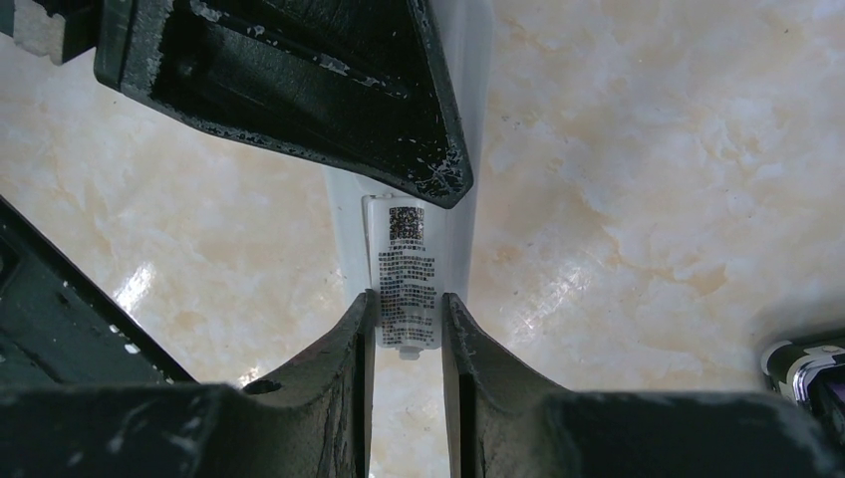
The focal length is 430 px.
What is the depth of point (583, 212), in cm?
24.2
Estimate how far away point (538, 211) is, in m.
0.245
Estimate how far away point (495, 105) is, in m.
0.239
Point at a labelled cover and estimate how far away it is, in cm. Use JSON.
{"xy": [407, 260], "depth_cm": 14.2}
